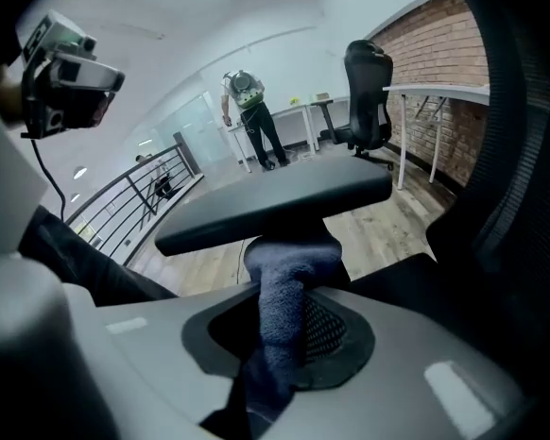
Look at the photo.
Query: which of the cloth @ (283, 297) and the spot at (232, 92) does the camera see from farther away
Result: The spot at (232, 92)
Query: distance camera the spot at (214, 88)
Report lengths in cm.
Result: 197.9 cm
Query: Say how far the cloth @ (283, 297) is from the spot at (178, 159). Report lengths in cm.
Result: 395.4 cm
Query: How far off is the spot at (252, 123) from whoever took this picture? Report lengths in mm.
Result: 1607 mm
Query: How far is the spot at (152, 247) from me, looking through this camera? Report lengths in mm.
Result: 1586 mm
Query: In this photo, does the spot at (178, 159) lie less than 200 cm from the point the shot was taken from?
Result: No
